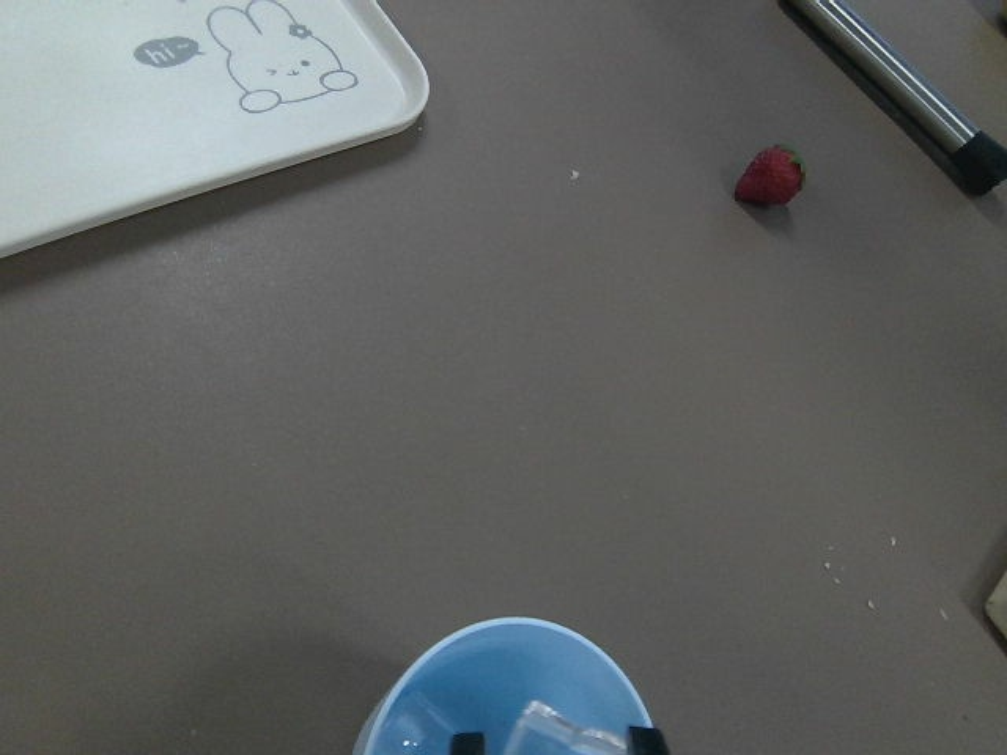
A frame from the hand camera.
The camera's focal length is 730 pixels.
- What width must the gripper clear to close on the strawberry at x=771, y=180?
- Somewhere near 3.2 cm.
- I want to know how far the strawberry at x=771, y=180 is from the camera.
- I'd say 40.1 cm.
